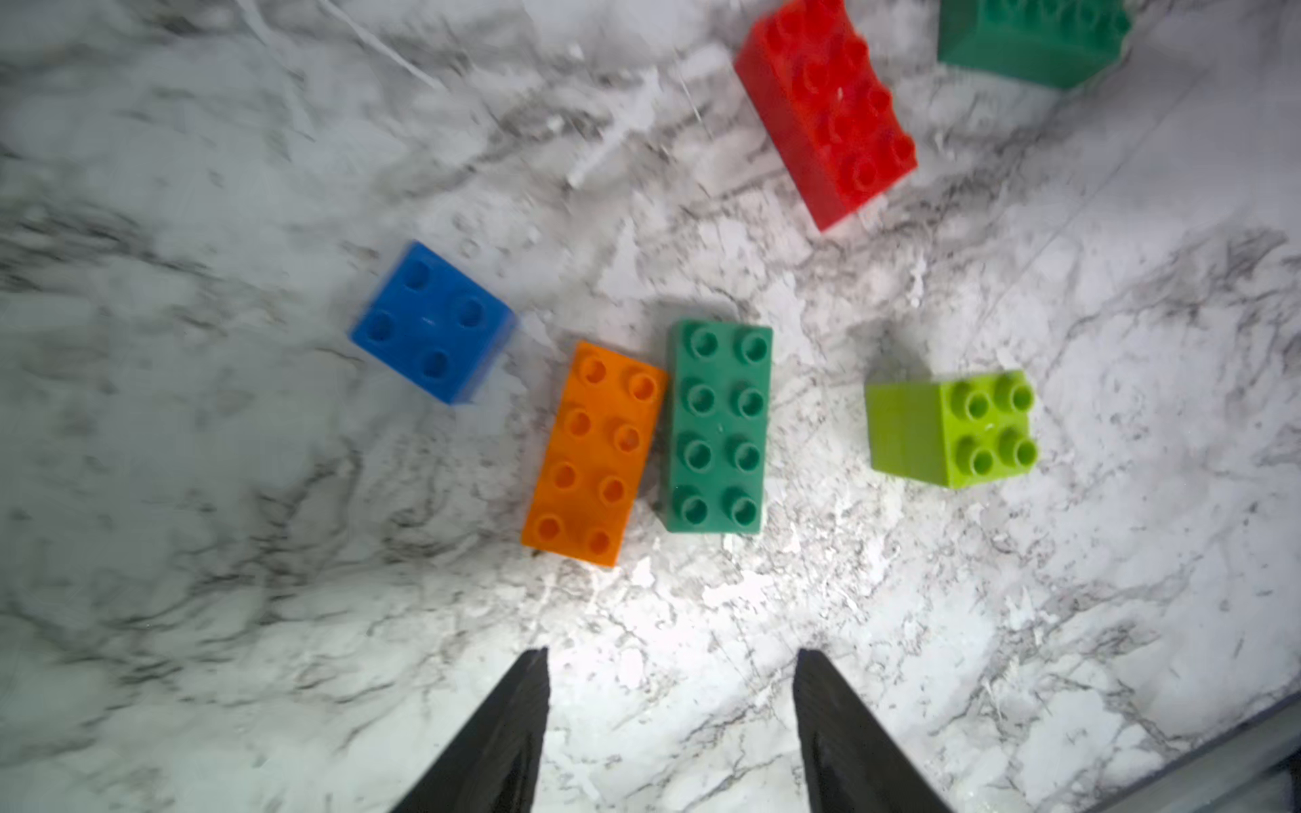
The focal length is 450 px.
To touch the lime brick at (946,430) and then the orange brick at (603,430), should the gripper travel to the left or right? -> left
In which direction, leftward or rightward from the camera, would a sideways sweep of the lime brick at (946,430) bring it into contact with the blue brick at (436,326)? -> leftward
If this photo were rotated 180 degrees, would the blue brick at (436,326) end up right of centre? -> yes
